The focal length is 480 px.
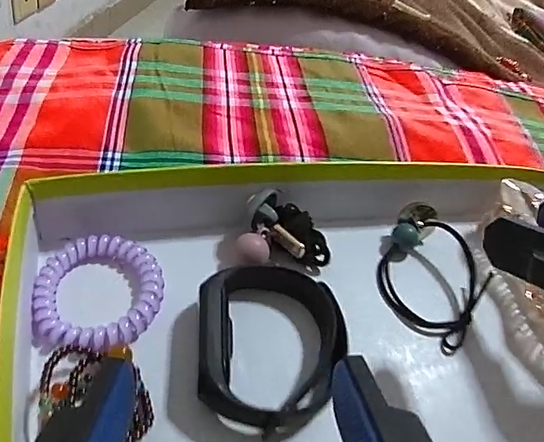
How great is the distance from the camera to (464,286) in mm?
212

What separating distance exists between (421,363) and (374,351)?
2.1cm

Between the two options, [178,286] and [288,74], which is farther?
[288,74]

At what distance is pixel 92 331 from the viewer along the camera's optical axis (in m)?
0.16

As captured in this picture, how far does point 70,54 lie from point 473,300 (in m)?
0.28

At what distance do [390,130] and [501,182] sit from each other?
7.5 centimetres

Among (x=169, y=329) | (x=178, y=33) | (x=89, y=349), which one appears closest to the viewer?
(x=89, y=349)

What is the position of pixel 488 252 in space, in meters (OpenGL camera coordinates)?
(0.077, -0.010, -0.158)

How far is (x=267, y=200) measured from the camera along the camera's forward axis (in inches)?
7.80

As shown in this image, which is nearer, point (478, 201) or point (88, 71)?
point (478, 201)

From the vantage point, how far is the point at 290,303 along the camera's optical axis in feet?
0.62

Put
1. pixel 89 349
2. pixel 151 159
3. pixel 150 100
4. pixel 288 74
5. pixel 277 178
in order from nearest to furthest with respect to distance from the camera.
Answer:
pixel 89 349 → pixel 277 178 → pixel 151 159 → pixel 150 100 → pixel 288 74

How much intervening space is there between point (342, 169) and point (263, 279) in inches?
2.42

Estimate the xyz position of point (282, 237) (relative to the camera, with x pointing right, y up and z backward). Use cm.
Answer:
(0.4, -0.6, -19.2)

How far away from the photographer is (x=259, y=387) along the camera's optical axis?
0.16 m

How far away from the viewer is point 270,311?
185 millimetres

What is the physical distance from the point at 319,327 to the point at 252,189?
0.206ft

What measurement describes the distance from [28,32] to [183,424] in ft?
3.60

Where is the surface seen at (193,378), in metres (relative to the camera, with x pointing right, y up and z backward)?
(-0.027, -0.055, -0.160)

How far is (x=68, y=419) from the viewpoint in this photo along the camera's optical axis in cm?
8.4

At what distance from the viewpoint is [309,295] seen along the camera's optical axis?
0.18 metres

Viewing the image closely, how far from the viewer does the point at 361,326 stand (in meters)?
0.19
